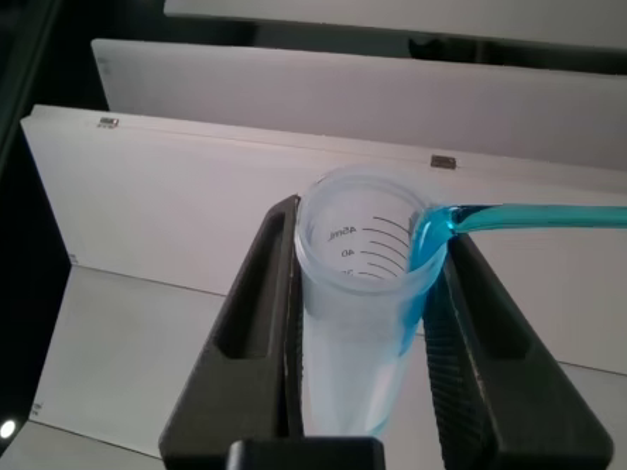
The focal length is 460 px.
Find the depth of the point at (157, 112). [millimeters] 1187 millimeters
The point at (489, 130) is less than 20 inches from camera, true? No
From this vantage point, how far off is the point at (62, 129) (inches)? 38 inches
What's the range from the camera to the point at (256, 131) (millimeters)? 894 millimeters
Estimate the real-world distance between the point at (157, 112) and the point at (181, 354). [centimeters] 62 centimeters
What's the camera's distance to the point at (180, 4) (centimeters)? 151 centimeters
